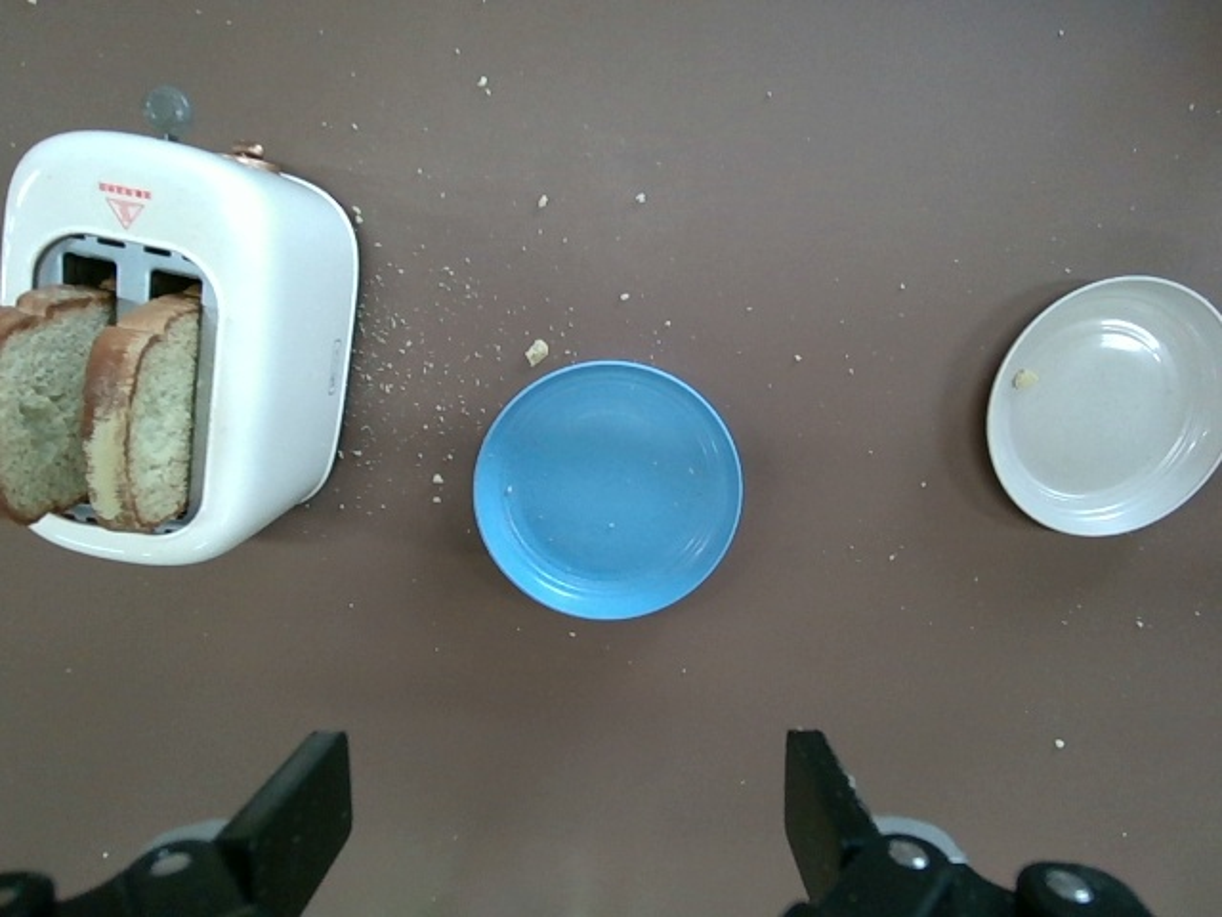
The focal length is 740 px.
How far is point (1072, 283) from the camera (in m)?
0.55
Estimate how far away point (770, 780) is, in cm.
64.4
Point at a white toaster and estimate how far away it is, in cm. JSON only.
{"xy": [277, 308], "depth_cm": 39.2}
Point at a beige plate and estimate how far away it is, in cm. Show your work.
Position in the image: (1108, 402)
Opposite edges: (1103, 279), (1103, 535)
Span in pixels = 535 - 279 = 256 px
Real span ≈ 19.8 cm
Distance = focal length × real span / span in pixels = 740 × 19.8 / 256 = 57.2 cm
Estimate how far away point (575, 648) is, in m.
0.60
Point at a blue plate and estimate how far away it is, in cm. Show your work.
Position in the image: (608, 488)
Opposite edges: (515, 584), (701, 397)
Span in pixels = √((701 - 515)² + (584 - 397)²) = 264 px
Real span ≈ 19.8 cm
Distance = focal length × real span / span in pixels = 740 × 19.8 / 264 = 55.5 cm
